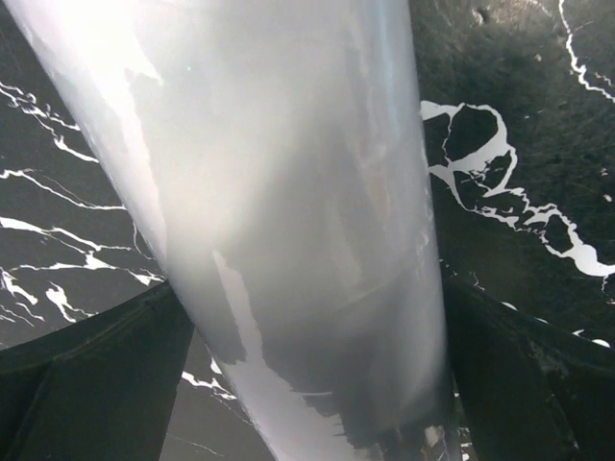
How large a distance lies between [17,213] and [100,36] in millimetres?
127

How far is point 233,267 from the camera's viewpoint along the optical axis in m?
0.085

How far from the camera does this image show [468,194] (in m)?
0.127

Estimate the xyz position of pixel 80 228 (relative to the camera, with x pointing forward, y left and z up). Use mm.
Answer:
(162, 87, 1)

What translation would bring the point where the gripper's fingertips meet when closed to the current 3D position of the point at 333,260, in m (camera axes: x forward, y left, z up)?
(-0.064, -0.002, 0.013)

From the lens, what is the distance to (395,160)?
0.084m

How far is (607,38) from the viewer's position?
98 millimetres

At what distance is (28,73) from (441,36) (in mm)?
121

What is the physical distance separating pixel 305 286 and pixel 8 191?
133 millimetres

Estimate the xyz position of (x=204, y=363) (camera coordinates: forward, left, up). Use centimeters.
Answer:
(20.0, 4.9, -6.4)

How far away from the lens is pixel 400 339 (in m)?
0.101

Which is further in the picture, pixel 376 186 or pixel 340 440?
pixel 340 440

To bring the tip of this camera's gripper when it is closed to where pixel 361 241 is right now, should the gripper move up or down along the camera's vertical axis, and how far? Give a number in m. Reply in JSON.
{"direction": "up", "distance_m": 0.017}

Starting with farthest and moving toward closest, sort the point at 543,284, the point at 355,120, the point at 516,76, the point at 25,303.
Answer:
1. the point at 25,303
2. the point at 543,284
3. the point at 516,76
4. the point at 355,120

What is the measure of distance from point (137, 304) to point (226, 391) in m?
0.119

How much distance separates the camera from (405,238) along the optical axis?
0.302 feet

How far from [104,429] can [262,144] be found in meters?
0.066

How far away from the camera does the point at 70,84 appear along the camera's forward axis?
0.074 m

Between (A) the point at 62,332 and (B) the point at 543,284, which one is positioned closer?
(A) the point at 62,332

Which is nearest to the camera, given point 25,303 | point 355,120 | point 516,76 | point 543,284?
point 355,120

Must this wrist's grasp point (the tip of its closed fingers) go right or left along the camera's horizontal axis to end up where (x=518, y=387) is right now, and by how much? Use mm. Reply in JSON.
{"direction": "right", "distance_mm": 41}

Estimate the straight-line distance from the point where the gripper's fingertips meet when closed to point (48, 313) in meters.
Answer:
0.133

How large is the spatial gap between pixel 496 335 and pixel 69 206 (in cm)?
14.9

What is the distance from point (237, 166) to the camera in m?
0.074

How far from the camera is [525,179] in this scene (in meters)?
0.121

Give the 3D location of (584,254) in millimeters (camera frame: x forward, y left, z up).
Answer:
(133, -91, -8)
